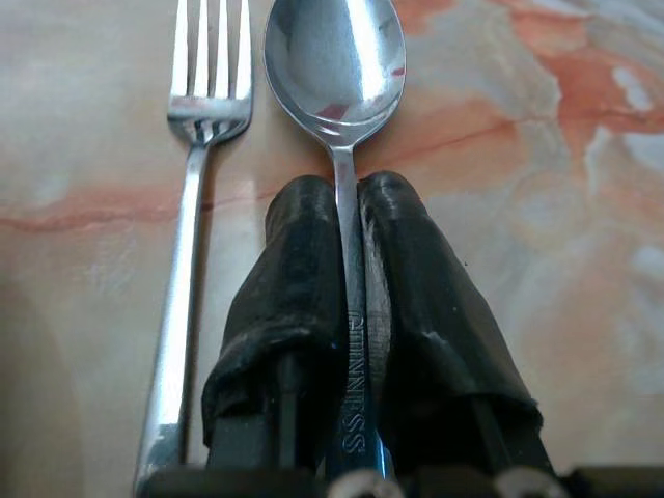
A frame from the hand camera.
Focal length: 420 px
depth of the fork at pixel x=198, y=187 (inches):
4.2
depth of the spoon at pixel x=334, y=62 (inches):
5.0
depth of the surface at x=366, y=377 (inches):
3.1
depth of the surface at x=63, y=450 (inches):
3.0
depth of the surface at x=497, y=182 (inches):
5.0
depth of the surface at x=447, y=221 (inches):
4.7
